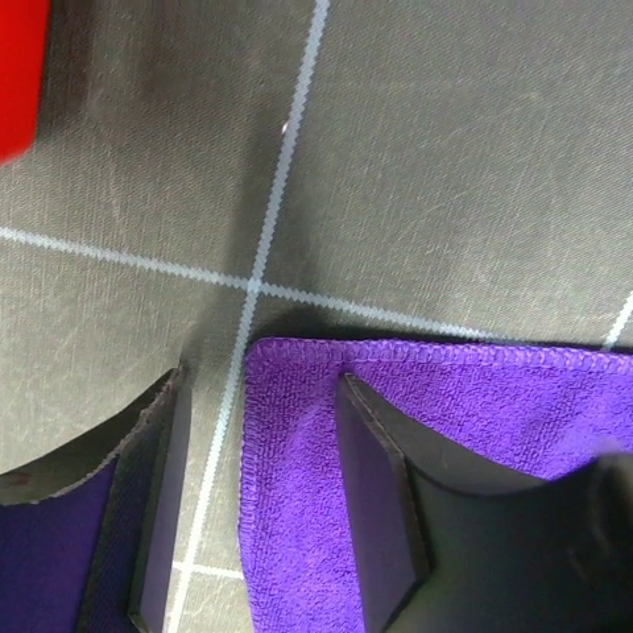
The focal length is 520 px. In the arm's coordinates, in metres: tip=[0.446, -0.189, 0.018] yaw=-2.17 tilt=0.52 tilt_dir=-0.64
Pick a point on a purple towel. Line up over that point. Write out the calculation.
Purple towel: at (534, 409)
Spot straight below the gripper: (262, 382)
Offset right in the picture ≈ 0.082 m
Offset up in the picture ≈ -0.010 m
Picture right, in the arm's axes = (cos(yaw), sin(yaw)) = (cos(-2.17), sin(-2.17)) = (-0.564, -0.826)
Picture up, in the arm's axes = (-sin(yaw), cos(yaw)) = (0.826, -0.564)
Move = offset right × picture right + offset up × picture up = 0.082 × (-0.564, -0.826) + (-0.010) × (0.826, -0.564) = (-0.055, -0.062) m
New position = tip + move = (0.446, -0.189) + (-0.055, -0.062) = (0.391, -0.251) m
Length of the move = √((-0.055)² + (-0.062)²) = 0.083 m
Already lined up (within 0.02 m)? 0.083 ≥ 0.02, so no
